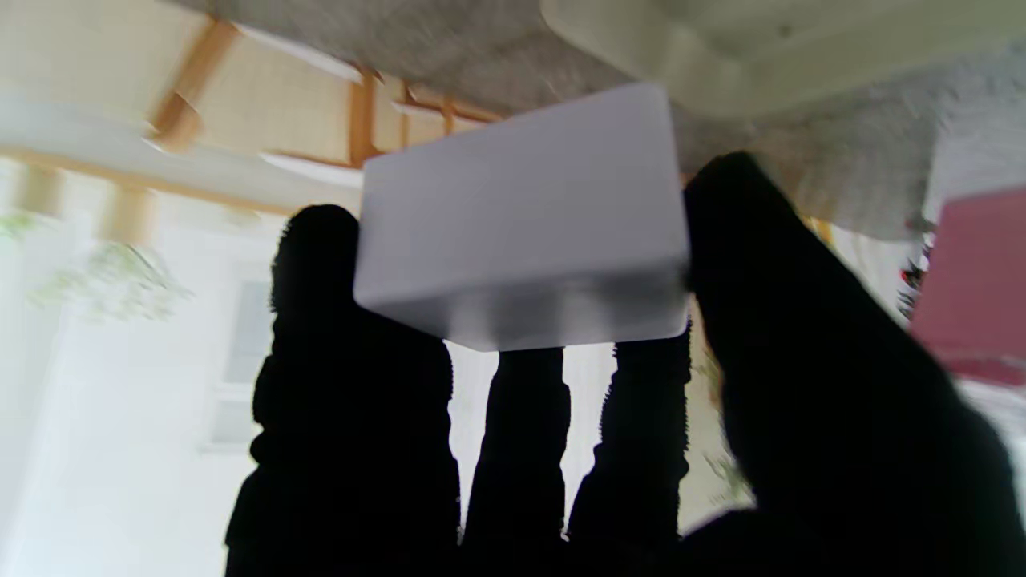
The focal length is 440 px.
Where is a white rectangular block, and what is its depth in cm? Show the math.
Position in the image: (525, 251)
Opposite edges: (361, 234), (682, 208)
Span in the image = sqrt((682 - 361)^2 + (234 - 208)^2) = 322 px
Physical span: about 5.9 cm
Distance = focal length * physical span / span in the image = 440 * 5.9 / 322 = 8.1 cm
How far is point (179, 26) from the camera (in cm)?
38.9
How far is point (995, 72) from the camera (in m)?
0.34
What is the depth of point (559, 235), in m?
0.07
